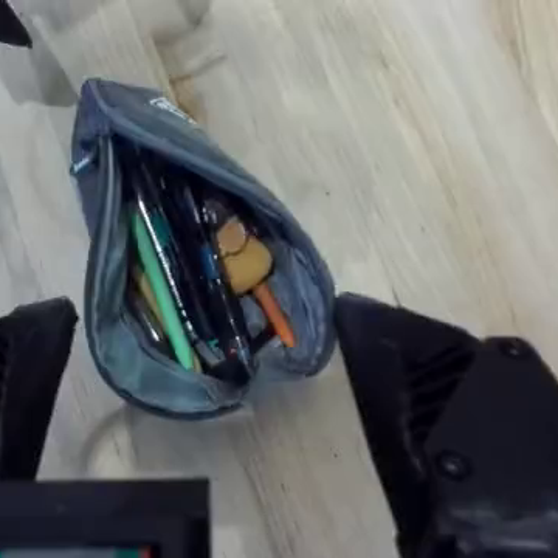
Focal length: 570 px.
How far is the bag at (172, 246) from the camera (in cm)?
31.0
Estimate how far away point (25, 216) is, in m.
0.412
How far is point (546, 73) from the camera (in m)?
0.387
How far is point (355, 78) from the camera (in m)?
0.400
